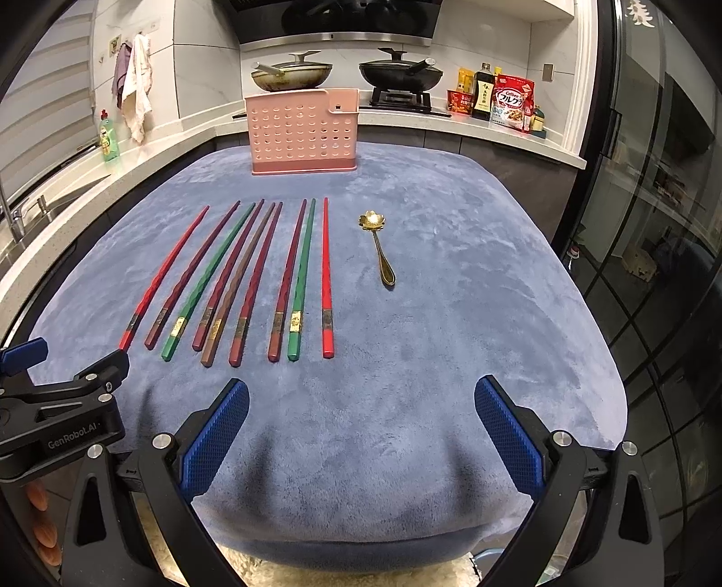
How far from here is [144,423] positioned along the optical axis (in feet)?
0.441

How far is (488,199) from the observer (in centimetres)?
39.0

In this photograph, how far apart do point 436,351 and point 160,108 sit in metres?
1.108

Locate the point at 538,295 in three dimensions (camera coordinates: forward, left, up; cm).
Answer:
(24.2, -17.7, 0.8)

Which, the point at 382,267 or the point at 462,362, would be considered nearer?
the point at 462,362

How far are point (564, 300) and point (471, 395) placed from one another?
0.564 ft

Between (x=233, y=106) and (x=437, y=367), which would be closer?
(x=437, y=367)

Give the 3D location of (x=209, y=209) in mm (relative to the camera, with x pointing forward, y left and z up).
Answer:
(334, 215, 131)

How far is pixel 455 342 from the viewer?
200 millimetres

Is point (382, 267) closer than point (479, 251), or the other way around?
point (382, 267)

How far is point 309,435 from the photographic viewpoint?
14.8cm

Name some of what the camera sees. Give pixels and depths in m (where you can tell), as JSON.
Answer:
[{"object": "glass door", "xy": [654, 203]}, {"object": "gold spoon", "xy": [379, 251], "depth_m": 0.274}]

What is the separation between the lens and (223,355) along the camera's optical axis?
18.0cm

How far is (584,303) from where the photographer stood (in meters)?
0.244

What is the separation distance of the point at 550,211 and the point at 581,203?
174 millimetres

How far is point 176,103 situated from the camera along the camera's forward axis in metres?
0.596

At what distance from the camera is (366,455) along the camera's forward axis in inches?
5.57

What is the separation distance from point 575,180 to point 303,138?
1.027 meters
